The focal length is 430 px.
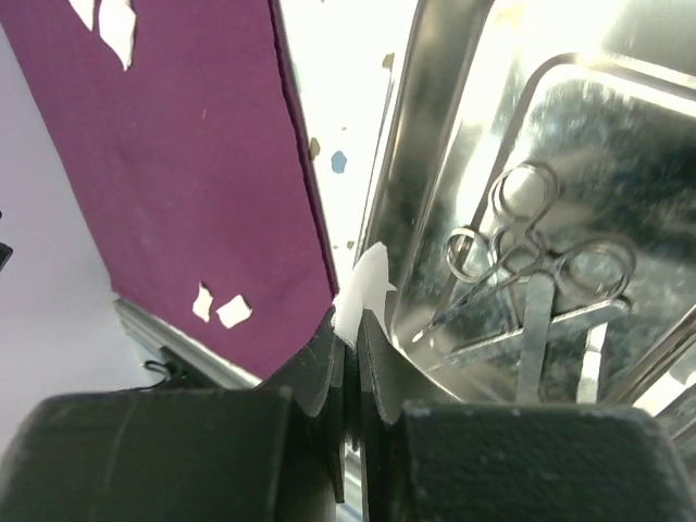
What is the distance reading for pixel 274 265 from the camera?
1.123 ft

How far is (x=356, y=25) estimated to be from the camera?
202mm

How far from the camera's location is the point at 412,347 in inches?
10.62

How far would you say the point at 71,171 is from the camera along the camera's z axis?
25.21 inches

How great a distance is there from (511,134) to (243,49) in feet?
0.578

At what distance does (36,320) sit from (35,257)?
0.110 meters

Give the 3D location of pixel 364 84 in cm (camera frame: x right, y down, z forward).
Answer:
(0.4, -9.2, 21.3)

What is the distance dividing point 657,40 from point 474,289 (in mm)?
122

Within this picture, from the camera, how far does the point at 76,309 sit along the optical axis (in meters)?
0.757

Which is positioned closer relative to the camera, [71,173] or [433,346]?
[433,346]

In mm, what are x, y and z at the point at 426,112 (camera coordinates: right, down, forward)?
(29, -64, 176)

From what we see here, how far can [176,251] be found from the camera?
1.567ft

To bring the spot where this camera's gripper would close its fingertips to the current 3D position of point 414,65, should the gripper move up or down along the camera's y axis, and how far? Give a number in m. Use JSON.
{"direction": "up", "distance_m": 0.087}

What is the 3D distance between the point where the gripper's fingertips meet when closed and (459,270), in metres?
0.089

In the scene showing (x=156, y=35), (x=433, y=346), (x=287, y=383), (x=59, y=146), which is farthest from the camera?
(x=59, y=146)

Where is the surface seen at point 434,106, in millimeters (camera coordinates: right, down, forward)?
(32, -67, 177)

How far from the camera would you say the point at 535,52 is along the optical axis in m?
0.154

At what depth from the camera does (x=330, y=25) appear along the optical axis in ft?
0.695

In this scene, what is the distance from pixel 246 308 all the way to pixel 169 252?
152 mm

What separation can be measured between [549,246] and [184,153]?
31.0cm

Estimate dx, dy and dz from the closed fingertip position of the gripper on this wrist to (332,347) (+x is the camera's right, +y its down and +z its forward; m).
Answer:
(-0.005, 0.002, -0.043)

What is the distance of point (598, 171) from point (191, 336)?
53.3 cm

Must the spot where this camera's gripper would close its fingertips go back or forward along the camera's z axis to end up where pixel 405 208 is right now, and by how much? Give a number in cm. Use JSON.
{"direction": "forward", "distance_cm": 6.6}

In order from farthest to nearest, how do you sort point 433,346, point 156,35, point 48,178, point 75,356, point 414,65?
point 75,356 → point 48,178 → point 156,35 → point 433,346 → point 414,65

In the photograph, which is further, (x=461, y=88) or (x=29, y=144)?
(x=29, y=144)

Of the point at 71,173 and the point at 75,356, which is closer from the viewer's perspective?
the point at 71,173

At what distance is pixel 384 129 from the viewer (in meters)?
0.161
